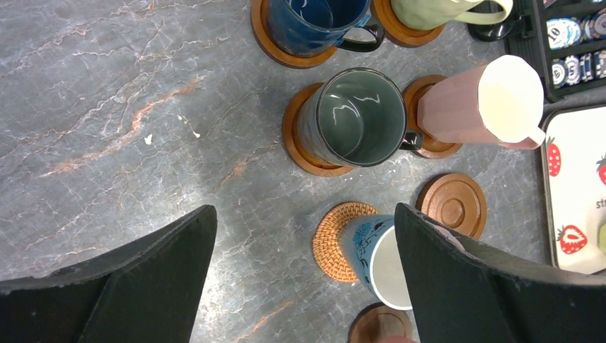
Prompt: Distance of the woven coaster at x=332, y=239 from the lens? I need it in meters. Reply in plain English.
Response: The woven coaster at x=332, y=239 sits 0.370 m from the camera.

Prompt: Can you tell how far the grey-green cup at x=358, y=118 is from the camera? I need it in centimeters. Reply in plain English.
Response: Along the camera's viewing axis, the grey-green cup at x=358, y=118 is 36.2 cm out.

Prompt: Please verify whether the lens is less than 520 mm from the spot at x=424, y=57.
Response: Yes.

